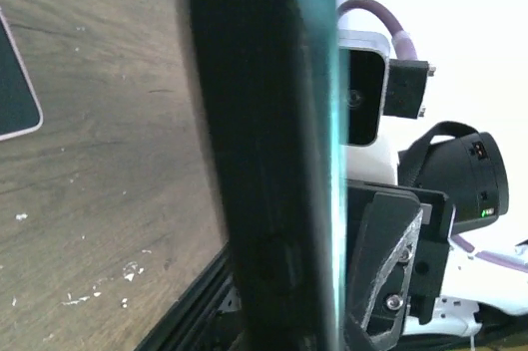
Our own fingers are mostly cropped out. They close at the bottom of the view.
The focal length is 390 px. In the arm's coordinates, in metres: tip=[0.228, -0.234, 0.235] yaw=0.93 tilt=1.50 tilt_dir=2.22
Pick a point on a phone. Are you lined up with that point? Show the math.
Phone: at (8, 108)
Spot straight below the gripper: left of the picture
Gap right in the picture ≈ -0.010 m (measured parallel to the ground, though from here the point appears right of the landing spot)
Gap up in the picture ≈ 0.198 m
Picture right, in the arm's axes = (cos(yaw), sin(yaw)) = (cos(0.93), sin(0.93)) = (0.598, 0.802)
Picture up, in the arm's axes = (-sin(yaw), cos(yaw)) = (-0.802, 0.598)
Move = gap right × picture right + gap up × picture up = -0.010 × (0.598, 0.802) + 0.198 × (-0.802, 0.598) = (-0.165, 0.110) m
New position = tip + move = (0.228, -0.234) + (-0.165, 0.110) = (0.063, -0.124) m
Length of the move = √((-0.165)² + 0.110²) = 0.198 m
Lined up (within 0.02 m)? 0.198 ≥ 0.02, so no
